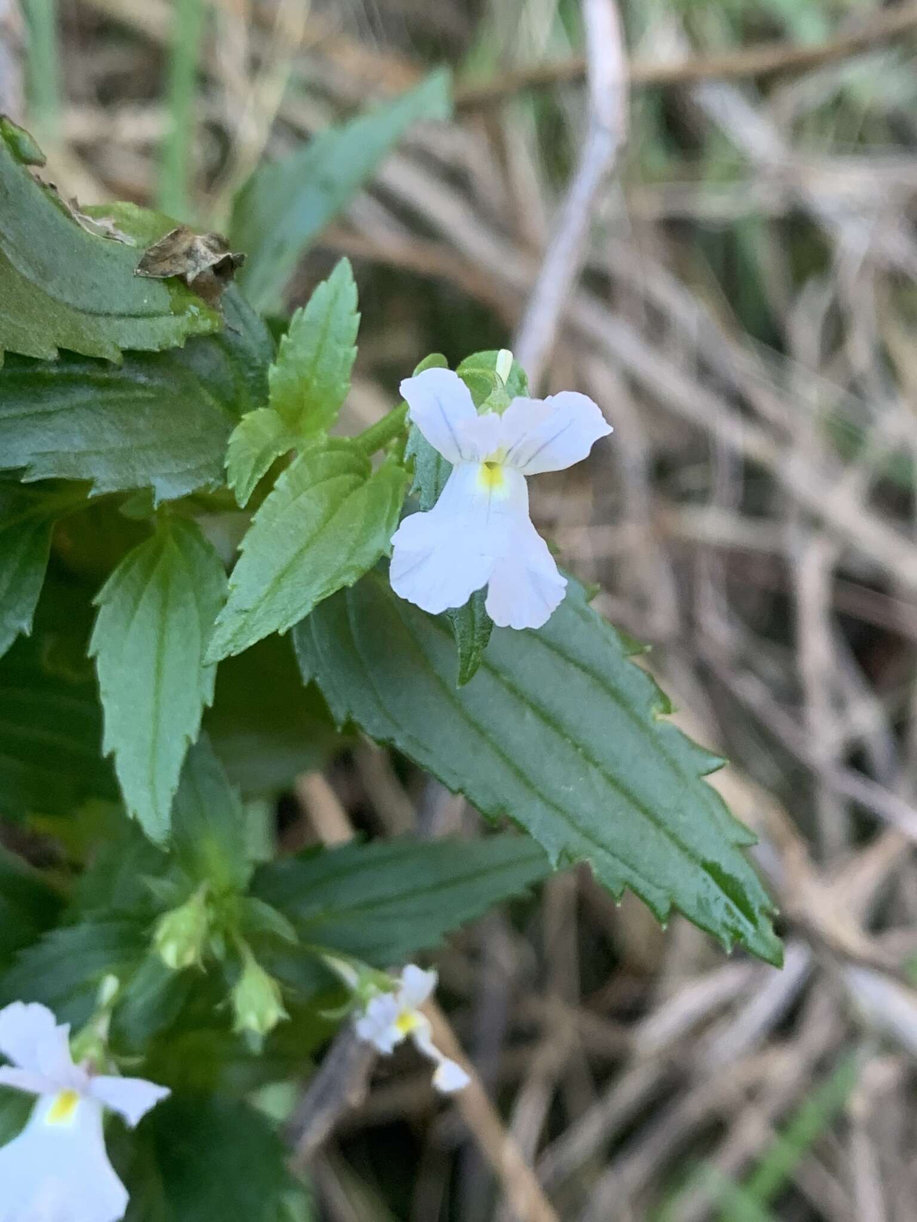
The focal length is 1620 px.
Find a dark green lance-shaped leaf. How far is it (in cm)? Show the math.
Location: (548, 747)
Edge pixels: (324, 604), (772, 904)
Size in pixels = √((772 − 324)² + (904 − 604)²) = 539 px
Actual size ≈ 4.6 cm
Distance = focal length × actual size / size in pixels = 1620 × 4.6 / 539 = 13.8 cm
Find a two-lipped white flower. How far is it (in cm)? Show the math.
Location: (488, 499)
Edge pixels: (464, 604), (507, 354)
Size in pixels = √((507 − 464)² + (604 − 354)²) = 254 px
Actual size ≈ 2.0 cm
Distance = focal length × actual size / size in pixels = 1620 × 2.0 / 254 = 12.8 cm
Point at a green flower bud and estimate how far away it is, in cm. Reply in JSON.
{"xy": [257, 1000], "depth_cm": 13.9}
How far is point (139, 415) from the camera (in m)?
0.138
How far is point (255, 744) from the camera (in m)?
0.170
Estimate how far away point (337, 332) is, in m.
0.141
